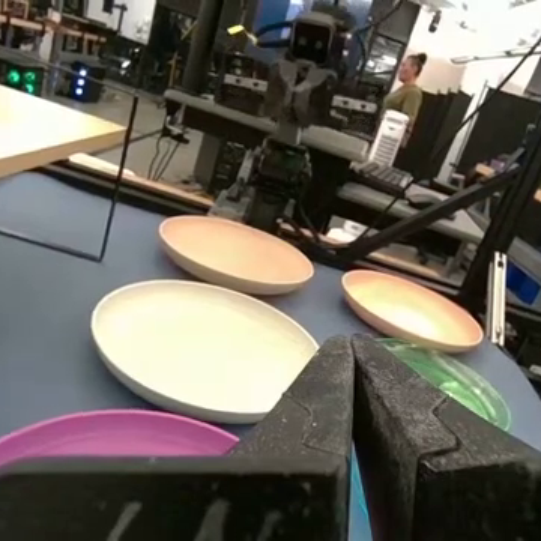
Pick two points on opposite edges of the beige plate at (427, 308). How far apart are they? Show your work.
Actual span ≈ 18.5 cm
Edges: (343, 286), (479, 340)
Span in the image = √((479 - 343)² + (340 - 286)²) = 146 px
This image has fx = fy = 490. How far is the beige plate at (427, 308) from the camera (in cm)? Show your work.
Depth = focal length × actual span / span in the image = 490 × 18.5 / 146 = 62.1 cm
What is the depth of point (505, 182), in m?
0.741
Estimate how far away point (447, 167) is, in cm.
464.2
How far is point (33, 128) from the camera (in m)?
0.368
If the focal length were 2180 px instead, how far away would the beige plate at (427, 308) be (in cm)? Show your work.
Depth = focal length × actual span / span in the image = 2180 × 18.5 / 146 = 276.2 cm
